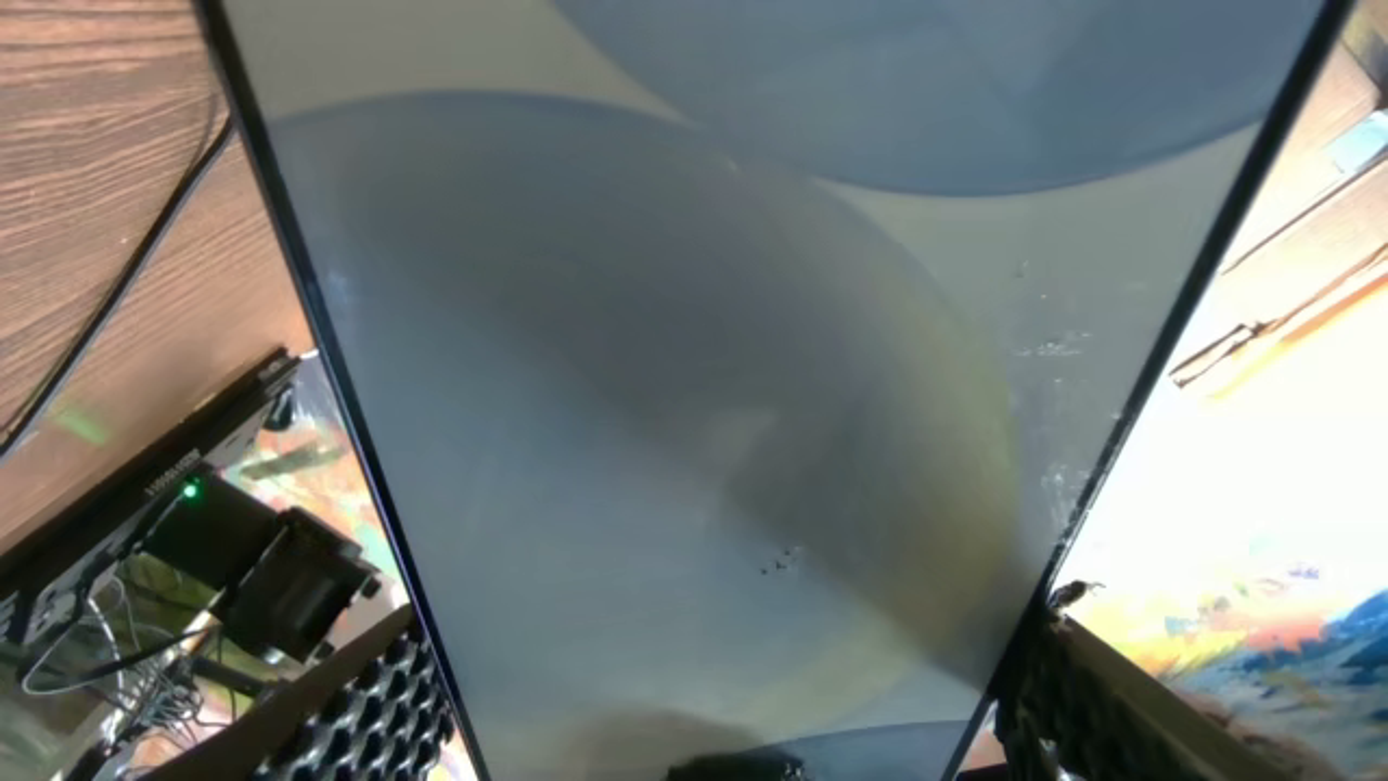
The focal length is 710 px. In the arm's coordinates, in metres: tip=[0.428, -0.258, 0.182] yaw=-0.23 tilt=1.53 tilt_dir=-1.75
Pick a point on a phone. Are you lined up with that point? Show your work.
Phone: pixel (753, 263)
Where the gripper would land if it went straight down: (688, 641)
Gap right in the image ≈ 0.046 m
Gap up in the image ≈ 0.009 m
Image right, in the arm's axes = (cos(yaw), sin(yaw)) = (cos(-0.23), sin(-0.23)) = (0.974, -0.228)
Image up, in the arm's axes = (-sin(yaw), cos(yaw)) = (0.228, 0.974)
Move = gap right × image right + gap up × image up = 0.046 × (0.974, -0.228) + 0.009 × (0.228, 0.974) = (0.047, -0.002) m
New position = tip + move = (0.428, -0.258) + (0.047, -0.002) = (0.475, -0.260) m
Length of the move = √(0.047² + (-0.002)²) = 0.047 m
Lined up (within 0.02 m)? 0.047 ≥ 0.02, so no
